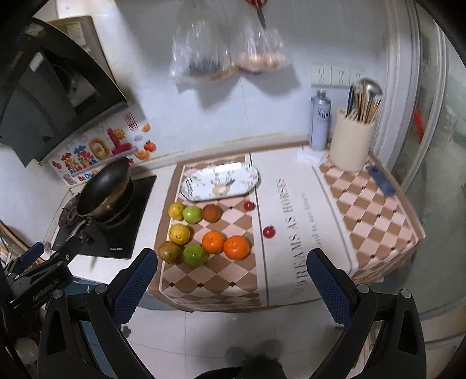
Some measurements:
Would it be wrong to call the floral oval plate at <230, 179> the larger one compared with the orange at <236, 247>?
No
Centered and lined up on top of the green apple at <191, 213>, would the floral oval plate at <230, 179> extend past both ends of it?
Yes
